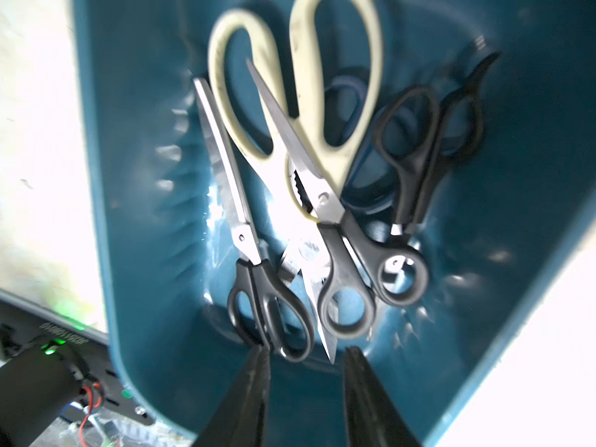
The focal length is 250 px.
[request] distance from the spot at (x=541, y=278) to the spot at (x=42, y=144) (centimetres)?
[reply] 27.5 cm
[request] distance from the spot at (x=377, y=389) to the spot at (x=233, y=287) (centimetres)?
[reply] 11.9 cm
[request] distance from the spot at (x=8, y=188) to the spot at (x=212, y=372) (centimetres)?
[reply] 20.1 cm
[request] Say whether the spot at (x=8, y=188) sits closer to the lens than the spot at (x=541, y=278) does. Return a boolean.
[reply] false
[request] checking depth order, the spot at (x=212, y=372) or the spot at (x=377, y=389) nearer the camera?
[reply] the spot at (x=377, y=389)
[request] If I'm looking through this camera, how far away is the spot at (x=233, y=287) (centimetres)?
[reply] 16.5 cm
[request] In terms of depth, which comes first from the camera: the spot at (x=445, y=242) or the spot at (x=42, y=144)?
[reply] the spot at (x=445, y=242)
